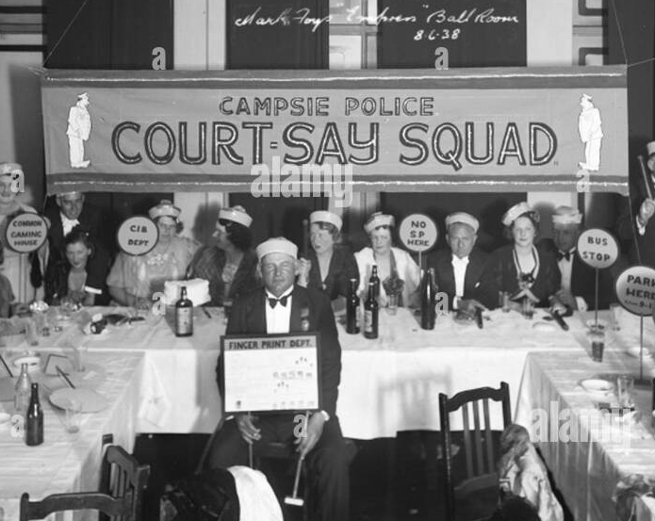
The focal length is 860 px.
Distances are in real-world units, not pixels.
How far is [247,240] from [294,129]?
0.74 meters

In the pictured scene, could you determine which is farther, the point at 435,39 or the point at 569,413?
the point at 435,39

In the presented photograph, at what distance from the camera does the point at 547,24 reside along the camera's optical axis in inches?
166

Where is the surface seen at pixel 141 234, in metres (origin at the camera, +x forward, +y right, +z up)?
(4.52, -0.98, 0.14)

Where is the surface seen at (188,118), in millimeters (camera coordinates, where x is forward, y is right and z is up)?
(4307, -700, 719)

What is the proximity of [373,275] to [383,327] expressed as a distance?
33 centimetres

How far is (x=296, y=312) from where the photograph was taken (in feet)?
11.9

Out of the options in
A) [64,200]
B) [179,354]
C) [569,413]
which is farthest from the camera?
[64,200]

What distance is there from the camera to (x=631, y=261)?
467 centimetres

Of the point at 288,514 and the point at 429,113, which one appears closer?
the point at 288,514

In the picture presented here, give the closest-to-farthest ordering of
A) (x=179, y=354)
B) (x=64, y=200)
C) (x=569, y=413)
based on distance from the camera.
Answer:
(x=569, y=413) < (x=179, y=354) < (x=64, y=200)

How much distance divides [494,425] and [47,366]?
7.18ft

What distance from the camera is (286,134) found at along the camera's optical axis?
4375mm

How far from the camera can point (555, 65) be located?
429cm

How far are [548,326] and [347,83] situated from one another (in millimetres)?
1558

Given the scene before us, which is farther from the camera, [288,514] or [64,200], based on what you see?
[64,200]

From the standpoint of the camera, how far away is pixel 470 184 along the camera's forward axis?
14.9ft

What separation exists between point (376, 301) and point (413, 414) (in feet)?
1.84

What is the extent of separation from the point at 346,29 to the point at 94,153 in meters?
1.46

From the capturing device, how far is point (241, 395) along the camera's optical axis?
10.5 ft

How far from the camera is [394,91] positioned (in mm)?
4376

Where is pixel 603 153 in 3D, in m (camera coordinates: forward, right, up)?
(4.40, 1.40, 0.55)

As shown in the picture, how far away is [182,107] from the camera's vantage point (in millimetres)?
4281
